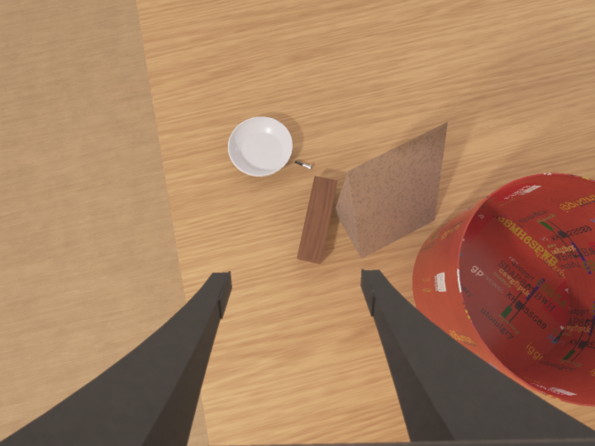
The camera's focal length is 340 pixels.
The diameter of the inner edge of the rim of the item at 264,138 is 7.8 centimetres.
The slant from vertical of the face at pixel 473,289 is 90 deg.
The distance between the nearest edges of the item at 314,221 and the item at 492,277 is 10.8 centimetres.
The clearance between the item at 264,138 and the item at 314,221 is 3.9 centimetres.
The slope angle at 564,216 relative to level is 89 deg.
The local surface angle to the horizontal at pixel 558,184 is 89 deg.
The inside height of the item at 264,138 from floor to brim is 1.6 centimetres.
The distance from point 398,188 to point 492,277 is 16.8 centimetres.
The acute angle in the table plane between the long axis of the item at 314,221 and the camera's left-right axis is 78 deg.
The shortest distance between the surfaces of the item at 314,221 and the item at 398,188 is 0.4 centimetres.
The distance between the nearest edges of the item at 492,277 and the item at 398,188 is 1.0 centimetres.
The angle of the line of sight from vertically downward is 14 deg.
